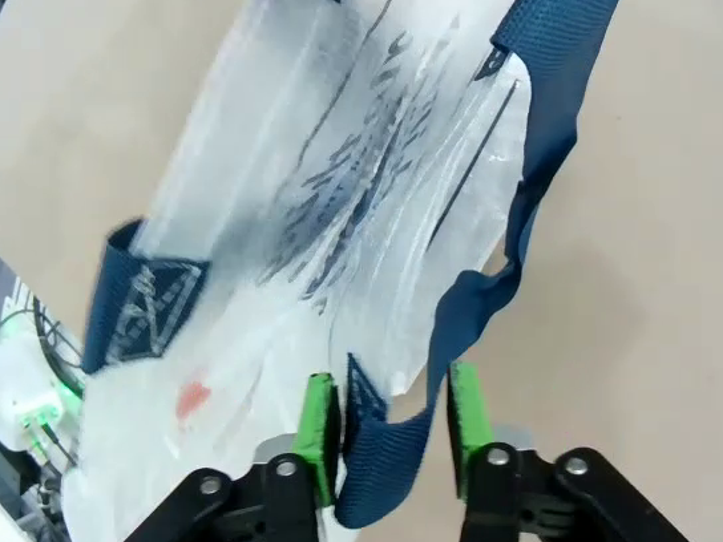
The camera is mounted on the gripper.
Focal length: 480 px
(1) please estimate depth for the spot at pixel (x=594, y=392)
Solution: 0.296 m
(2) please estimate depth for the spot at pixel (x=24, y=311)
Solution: 0.637 m
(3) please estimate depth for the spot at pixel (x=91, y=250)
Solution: 0.413 m
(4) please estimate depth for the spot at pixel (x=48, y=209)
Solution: 0.429 m
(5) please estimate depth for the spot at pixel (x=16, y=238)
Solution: 0.450 m
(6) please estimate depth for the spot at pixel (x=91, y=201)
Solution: 0.409 m
